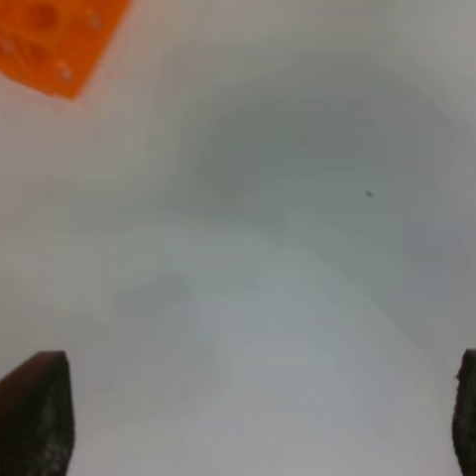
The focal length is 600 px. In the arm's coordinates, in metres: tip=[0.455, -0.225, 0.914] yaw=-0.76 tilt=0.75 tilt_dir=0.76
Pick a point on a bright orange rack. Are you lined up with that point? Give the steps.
Bright orange rack: at (47, 44)
Going straight down, the gripper lands at: (220, 430)
Error right in the image ≈ -0.086 m
Error up in the image ≈ 0.173 m
Image right, in the arm's axes = (cos(yaw), sin(yaw)) = (cos(-0.76), sin(-0.76)) = (0.725, -0.689)
Image up, in the arm's axes = (-sin(yaw), cos(yaw)) = (0.689, 0.725)
Move = error right · image right + error up · image up = -0.086 · (0.725, -0.689) + 0.173 · (0.689, 0.725) = (0.057, 0.185) m
New position = tip + move = (0.455, -0.225) + (0.057, 0.185) = (0.512, -0.040) m
Distance to move = √(0.057² + 0.185²) = 0.194 m
Lined up (within 0.02 m)? 0.194 ≥ 0.02, so no
